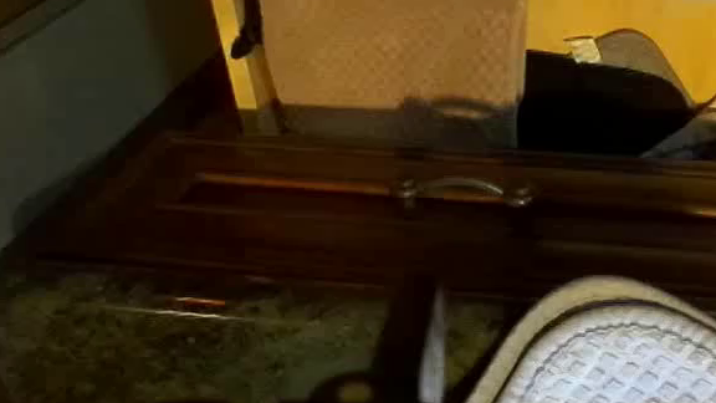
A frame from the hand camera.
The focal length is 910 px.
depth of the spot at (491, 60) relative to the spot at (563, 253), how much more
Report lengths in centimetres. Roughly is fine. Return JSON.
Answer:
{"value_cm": 14}
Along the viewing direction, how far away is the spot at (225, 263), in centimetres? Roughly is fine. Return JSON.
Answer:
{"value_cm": 57}
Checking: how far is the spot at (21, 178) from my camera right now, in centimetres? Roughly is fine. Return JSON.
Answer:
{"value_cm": 67}
